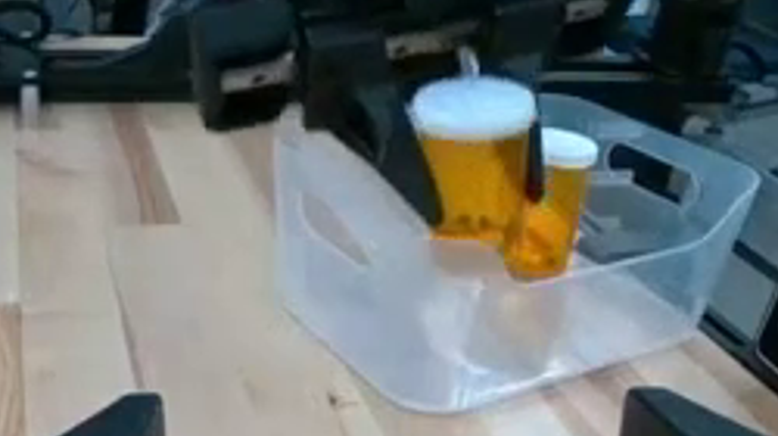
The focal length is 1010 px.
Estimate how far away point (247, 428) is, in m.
0.40
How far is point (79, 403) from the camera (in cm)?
40.2
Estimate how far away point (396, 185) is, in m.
0.40
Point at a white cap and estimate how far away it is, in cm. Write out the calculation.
Pixel: (468, 110)
Opposite edges: (409, 110), (536, 110)
Span in the image = 536 - 409 = 127 px
True span ~ 4.8 cm
Depth = focal length * true span / span in the image = 1010 * 4.8 / 127 = 38.2 cm
